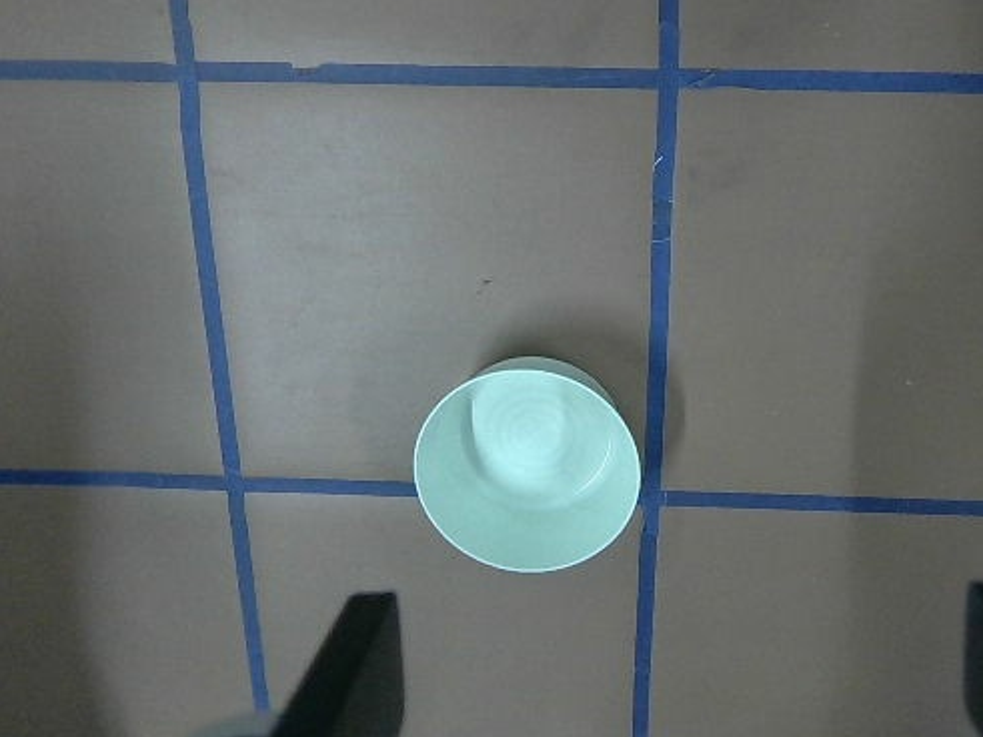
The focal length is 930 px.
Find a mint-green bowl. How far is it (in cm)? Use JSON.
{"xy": [527, 463], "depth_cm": 53.0}
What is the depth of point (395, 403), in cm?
52.3
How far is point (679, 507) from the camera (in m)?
0.54
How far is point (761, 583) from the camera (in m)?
0.55
